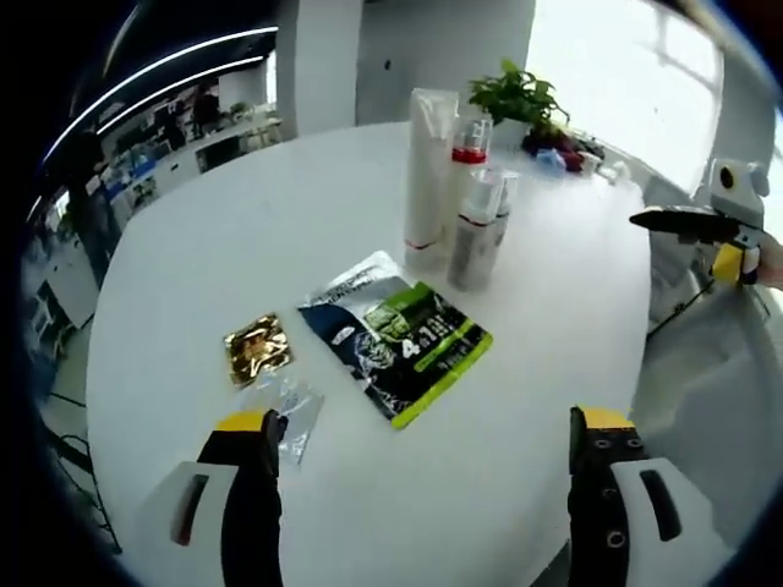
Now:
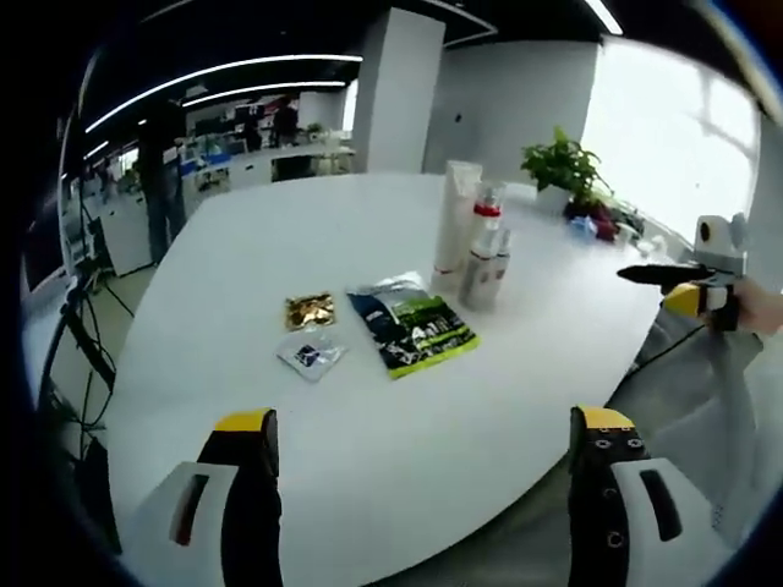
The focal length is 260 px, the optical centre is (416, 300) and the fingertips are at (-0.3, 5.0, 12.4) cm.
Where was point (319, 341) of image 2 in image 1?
[281, 397]
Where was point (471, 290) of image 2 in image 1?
[467, 267]
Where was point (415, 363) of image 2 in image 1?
[419, 398]
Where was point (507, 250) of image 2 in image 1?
[505, 207]
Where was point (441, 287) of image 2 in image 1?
[420, 268]
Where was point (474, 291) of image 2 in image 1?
[470, 269]
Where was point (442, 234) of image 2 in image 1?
[413, 194]
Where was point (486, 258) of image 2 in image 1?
[483, 224]
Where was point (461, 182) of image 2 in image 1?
[433, 119]
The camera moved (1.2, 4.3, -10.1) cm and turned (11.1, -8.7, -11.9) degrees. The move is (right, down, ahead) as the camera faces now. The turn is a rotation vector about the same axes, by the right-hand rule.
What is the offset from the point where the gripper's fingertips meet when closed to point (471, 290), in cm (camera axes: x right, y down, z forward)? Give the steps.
Match in image 1: (467, 267)
Lens distortion: small
With the camera's turn undone = (467, 267) rotated by (-11.1, 8.7, 11.9) degrees = (510, 333)
Disparity in y = 333 - 290 = 43 px
Pixels from centre = 333 - 300 = 33 px
Depth = (focal length · move down - pixels from centre · move ahead) / disparity = (260 · 4.3 - 33 · (-10.1)) / 43 = (1118 - (-333.3)) / 43 = 1451.3 / 43 = 33.8 cm
Right of the camera ≈ 7.3 cm
Down from the camera ≈ -1.4 cm
From the fingertips = (right, down, depth) - fingertips = (7.3, -1.4, 33.8) - (-0.3, 5.0, 12.4) = (7.6, -6.4, 21.4) cm
Between the fingers? no
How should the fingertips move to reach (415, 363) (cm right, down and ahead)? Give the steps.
Match in image 1: (419, 398)
Lens distortion: small
With the camera's turn undone = (419, 398) rotated by (-11.1, 8.7, 11.9) degrees = (433, 464)
Disparity in y = 464 - 363 = 101 px
Pixels from centre = 464 - 300 = 164 px
Depth = (focal length · move down - pixels from centre · move ahead) / disparity = (260 · 4.3 - 164 · (-10.1)) / 101 = (1118 - (-1656.4)) / 101 = 2774.4 / 101 = 27.5 cm
Right of the camera = (x - centre x) · depth / focal length = (415 - 416) · 27.5 / 260 = -0.1 cm
Down from the camera = (y - centre y) · depth / focal length = (363 - 300) · 27.5 / 260 = 6.7 cm
From the fingertips = (right, down, depth) - fingertips = (-0.1, 6.7, 27.5) - (-0.3, 5.0, 12.4) = (0.2, 1.7, 15.1) cm
Between the fingers? no
